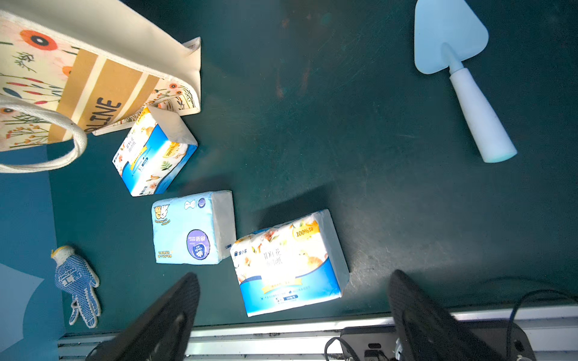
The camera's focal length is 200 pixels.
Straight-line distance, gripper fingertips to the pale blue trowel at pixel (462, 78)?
280mm.
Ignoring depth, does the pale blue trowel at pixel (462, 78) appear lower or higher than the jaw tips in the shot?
Higher.
